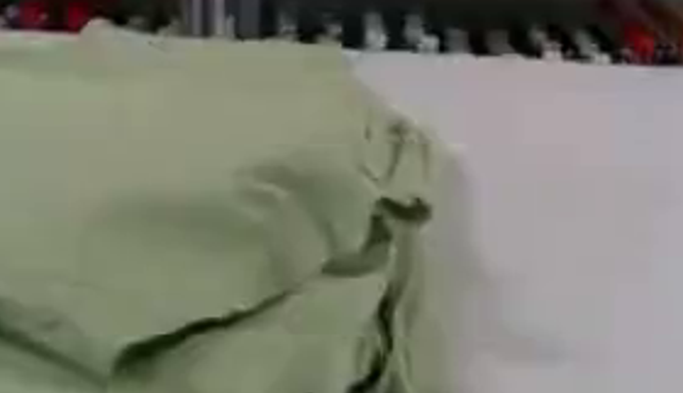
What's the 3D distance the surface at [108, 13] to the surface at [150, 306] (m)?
~1.211 meters
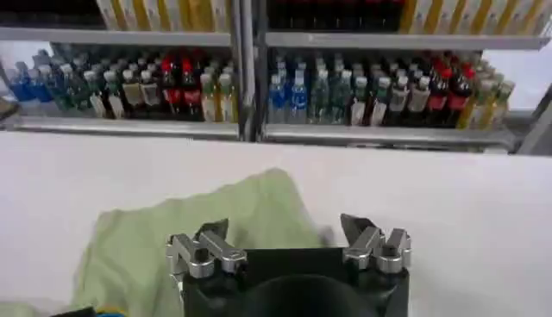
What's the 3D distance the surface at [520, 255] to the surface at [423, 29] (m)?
~0.897 meters
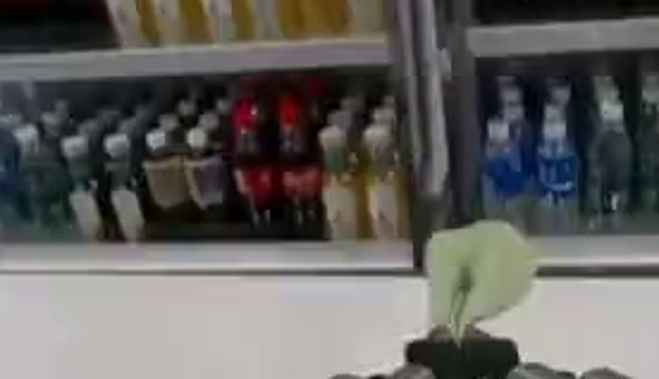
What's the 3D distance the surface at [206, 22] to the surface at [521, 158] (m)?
~0.511 meters
